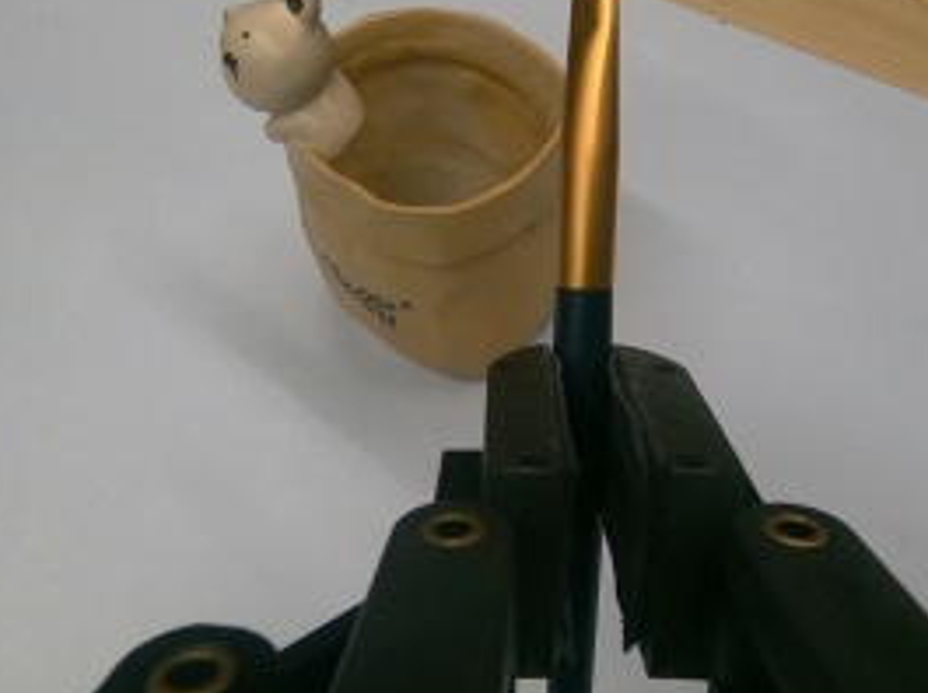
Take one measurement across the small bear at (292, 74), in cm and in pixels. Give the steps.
Real span ≈ 2.4 cm
Endpoints: (236, 96), (334, 58)
Span in pixels = √((334 − 236)² + (96 − 58)²) = 105 px
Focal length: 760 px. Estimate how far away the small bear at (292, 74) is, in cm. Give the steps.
Depth = focal length × real span / span in pixels = 760 × 2.4 / 105 = 17.4 cm
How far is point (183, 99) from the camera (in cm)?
31.3
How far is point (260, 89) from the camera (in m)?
0.175
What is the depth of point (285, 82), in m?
0.175
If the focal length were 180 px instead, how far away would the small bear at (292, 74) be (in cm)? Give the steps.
Depth = focal length × real span / span in pixels = 180 × 2.4 / 105 = 4.1 cm
